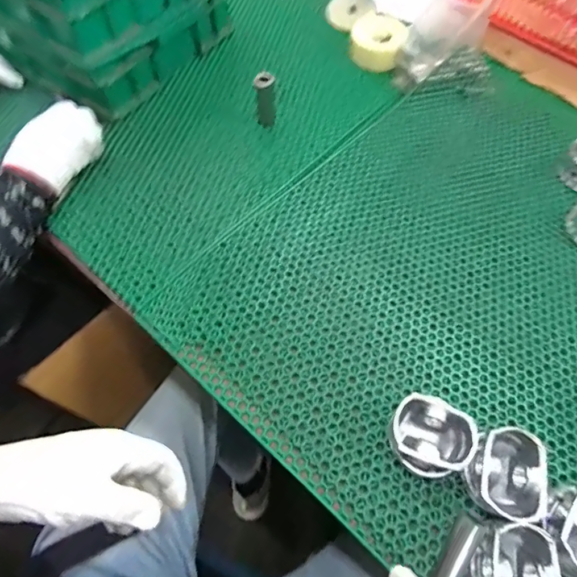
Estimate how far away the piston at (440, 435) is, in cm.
41.0
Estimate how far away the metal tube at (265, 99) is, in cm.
63.1
